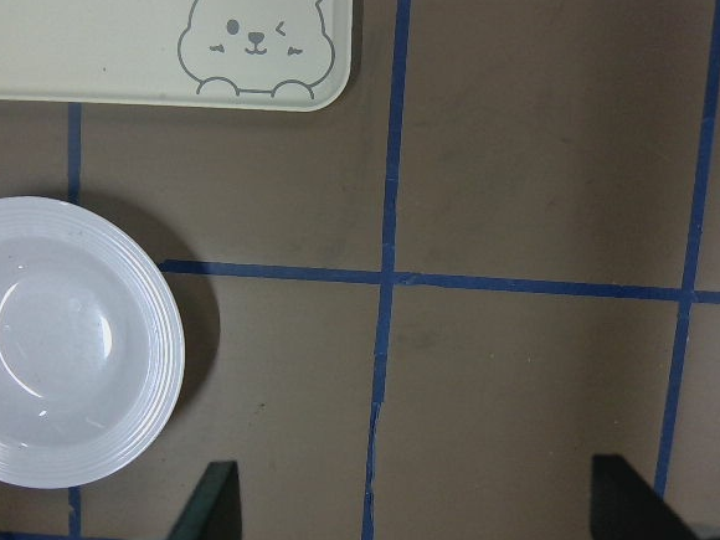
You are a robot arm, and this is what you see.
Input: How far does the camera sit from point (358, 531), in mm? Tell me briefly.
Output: In this image, the depth of point (358, 531) is roughly 484 mm.
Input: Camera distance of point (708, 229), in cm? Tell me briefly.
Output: Along the camera's viewing axis, point (708, 229) is 44.0 cm out.
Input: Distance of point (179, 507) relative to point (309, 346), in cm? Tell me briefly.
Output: Straight-line distance, point (309, 346) to point (179, 507): 17.6 cm.
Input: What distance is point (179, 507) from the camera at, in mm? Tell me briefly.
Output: Point (179, 507) lies at roughly 483 mm from the camera.
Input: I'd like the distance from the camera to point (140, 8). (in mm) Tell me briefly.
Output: Along the camera's viewing axis, point (140, 8) is 421 mm out.
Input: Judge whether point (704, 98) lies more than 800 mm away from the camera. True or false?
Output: false
